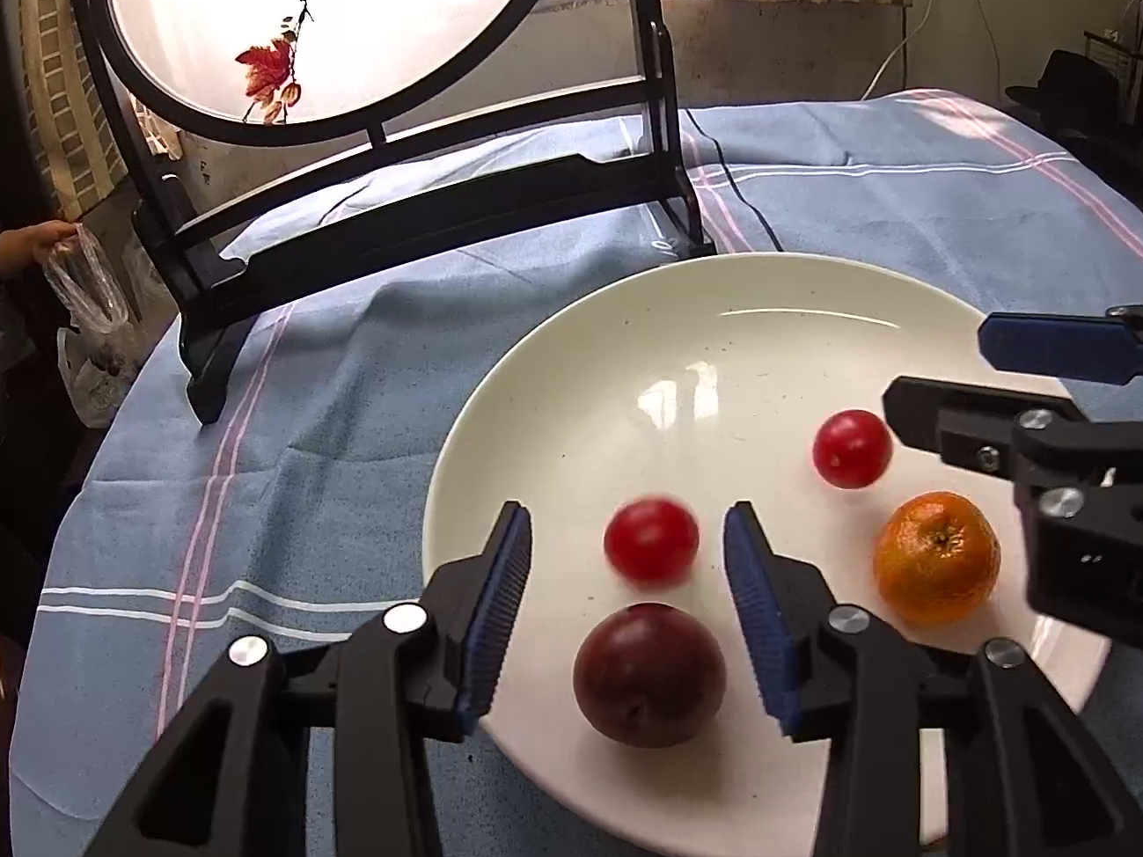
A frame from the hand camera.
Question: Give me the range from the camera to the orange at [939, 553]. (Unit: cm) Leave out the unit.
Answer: 13.5

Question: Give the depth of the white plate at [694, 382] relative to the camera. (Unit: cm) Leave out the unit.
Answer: 24.2

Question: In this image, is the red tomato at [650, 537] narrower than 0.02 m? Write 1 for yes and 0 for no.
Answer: 0

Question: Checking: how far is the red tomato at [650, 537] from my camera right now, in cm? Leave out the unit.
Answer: 16.5

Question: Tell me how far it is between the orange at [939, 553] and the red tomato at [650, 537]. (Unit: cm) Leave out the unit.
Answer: 9.0

